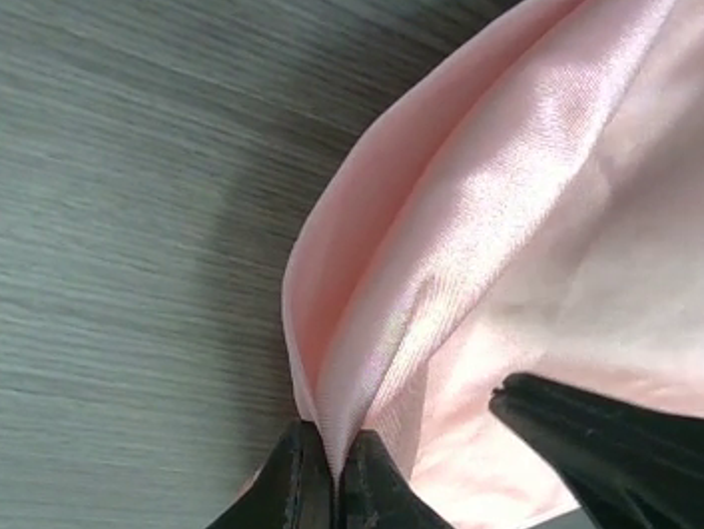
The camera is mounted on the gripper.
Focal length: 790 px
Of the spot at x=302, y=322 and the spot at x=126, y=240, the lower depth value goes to the spot at x=302, y=322.
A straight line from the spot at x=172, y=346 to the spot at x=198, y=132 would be 66 mm long.
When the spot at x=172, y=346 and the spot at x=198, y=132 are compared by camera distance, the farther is the spot at x=172, y=346.
